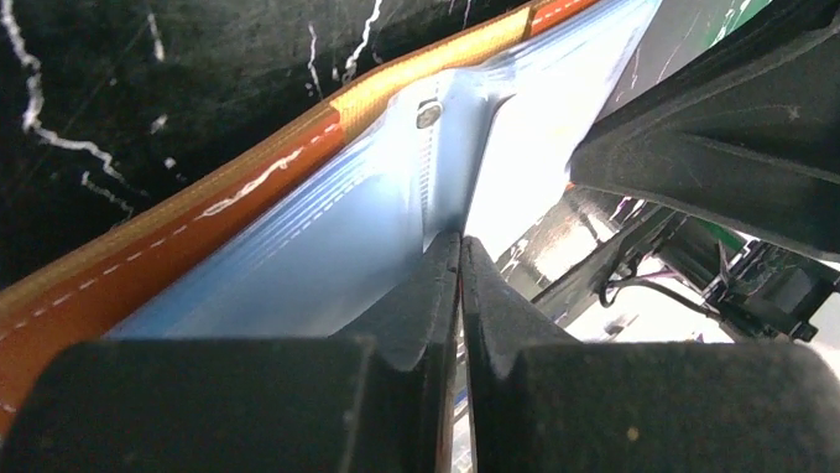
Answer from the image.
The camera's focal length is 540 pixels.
[request] What is the fingertip distance to the leather @ column 58, row 308? Round it.
[reply] It's 0.10 m.
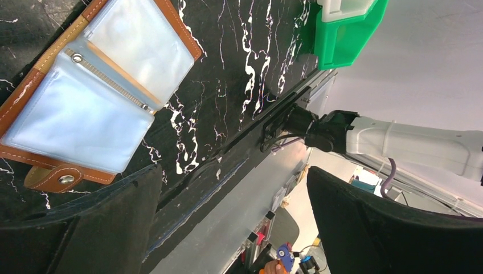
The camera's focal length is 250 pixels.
[request] What is the fingertip distance to the leather @ column 43, row 178? Round it.
[reply] It's 0.14 m.
